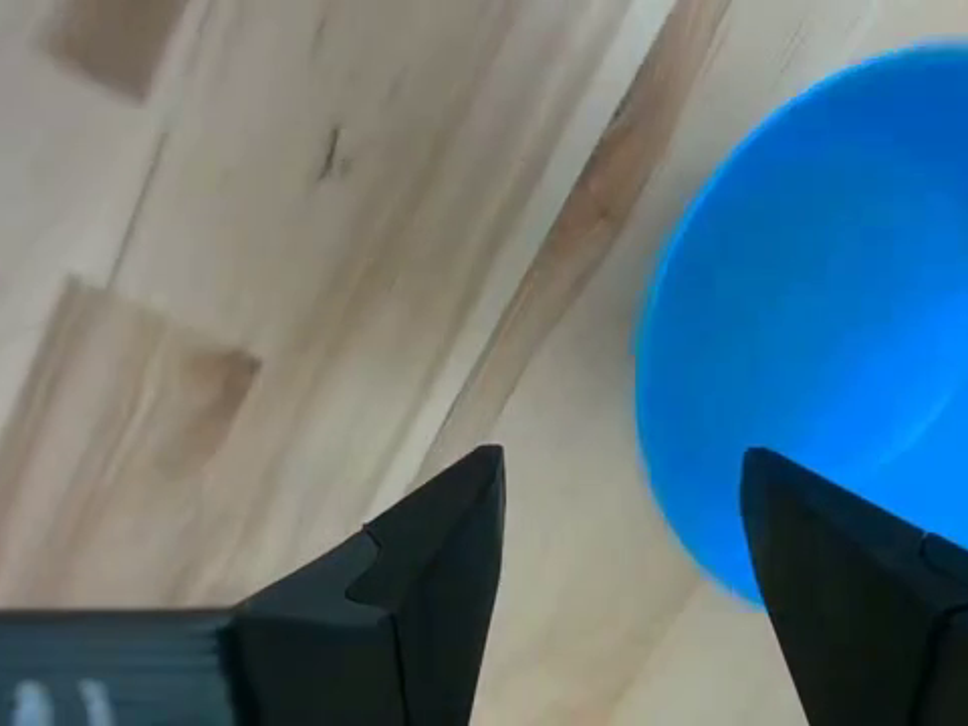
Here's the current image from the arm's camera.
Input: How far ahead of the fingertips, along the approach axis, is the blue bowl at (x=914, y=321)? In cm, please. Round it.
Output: Still 8 centimeters.
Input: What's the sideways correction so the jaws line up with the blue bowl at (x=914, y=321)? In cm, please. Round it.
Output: It comes to 8 centimeters right.
